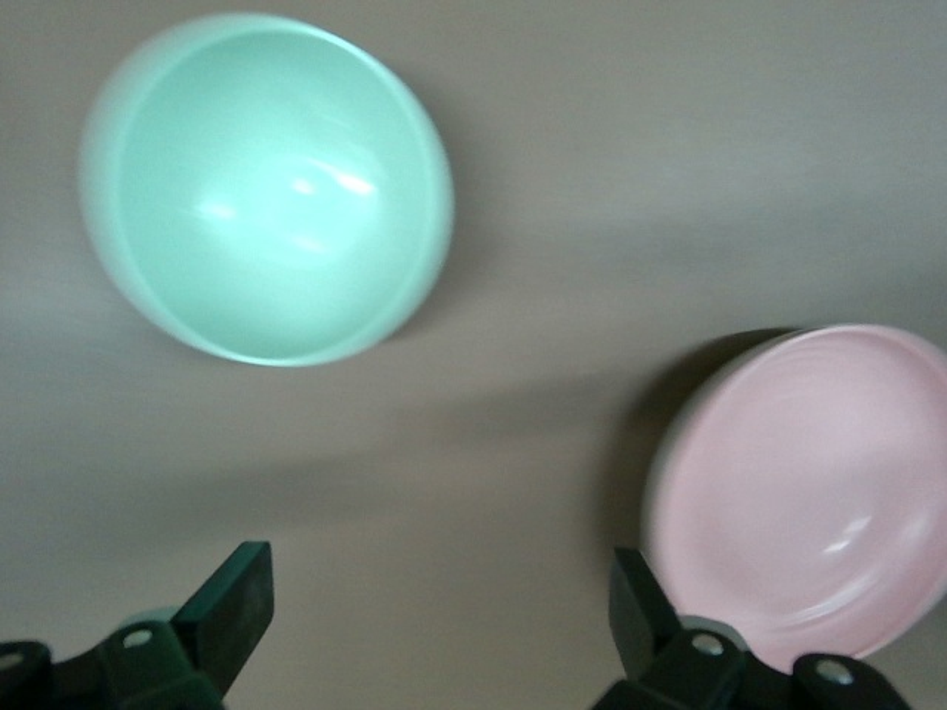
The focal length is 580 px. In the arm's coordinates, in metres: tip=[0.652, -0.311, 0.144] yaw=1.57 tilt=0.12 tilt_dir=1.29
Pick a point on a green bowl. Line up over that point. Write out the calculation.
Green bowl: pixel (268, 193)
Going straight down, the gripper lands at: (428, 447)
Error right in the image: about -0.069 m
Error up in the image: about 0.129 m
Image right, in the arm's axes = (cos(yaw), sin(yaw)) = (cos(1.57), sin(1.57)) = (0.001, 1.000)
Image up, in the arm's axes = (-sin(yaw), cos(yaw)) = (-1.000, 0.001)
Move = error right * image right + error up * image up = -0.069 * (0.001, 1.000) + 0.129 * (-1.000, 0.001) = (-0.129, -0.069) m
Target = tip + move = (0.652, -0.311) + (-0.129, -0.069) = (0.523, -0.380) m
Length of the move = sqrt((-0.129)^2 + (-0.069)^2) = 0.146 m
Lined up before moving (within 0.02 m)? 0.146 >= 0.02, so no
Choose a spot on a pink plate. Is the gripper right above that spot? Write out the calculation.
Pink plate: pixel (796, 499)
Going straight down, the gripper lands at: (428, 447)
Error right in the image: about 0.198 m
Error up in the image: about -0.035 m
Image right, in the arm's axes = (cos(yaw), sin(yaw)) = (cos(1.57), sin(1.57)) = (0.001, 1.000)
Image up, in the arm's axes = (-sin(yaw), cos(yaw)) = (-1.000, 0.001)
Move = error right * image right + error up * image up = 0.198 * (0.001, 1.000) + (-0.035) * (-1.000, 0.001) = (0.035, 0.198) m
Target = tip + move = (0.652, -0.311) + (0.035, 0.198) = (0.687, -0.113) m
Length of the move = sqrt(0.035^2 + 0.198^2) = 0.201 m
Lined up (within 0.02 m)? 0.201 >= 0.02, so no
